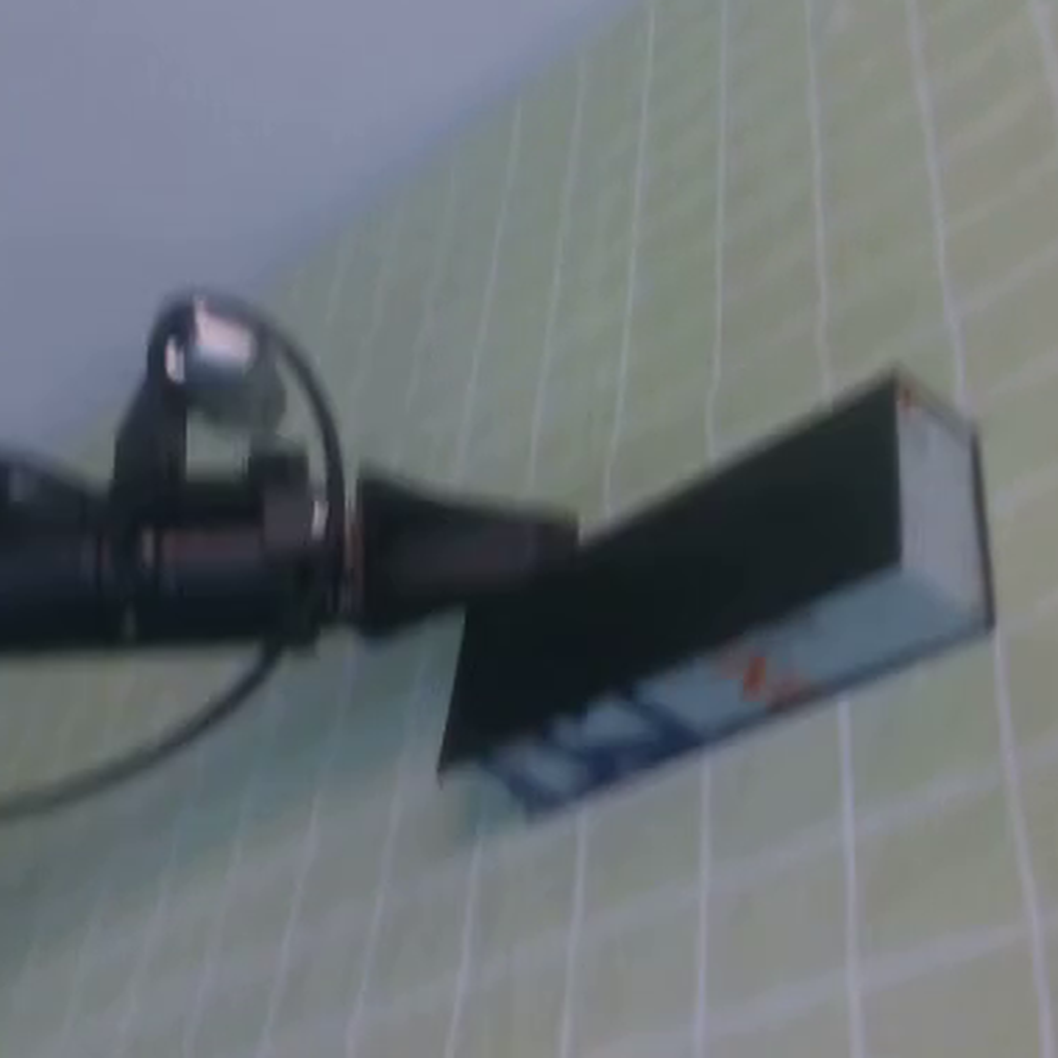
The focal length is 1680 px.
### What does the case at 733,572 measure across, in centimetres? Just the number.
7.2

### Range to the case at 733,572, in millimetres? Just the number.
448

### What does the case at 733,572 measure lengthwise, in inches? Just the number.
6.9

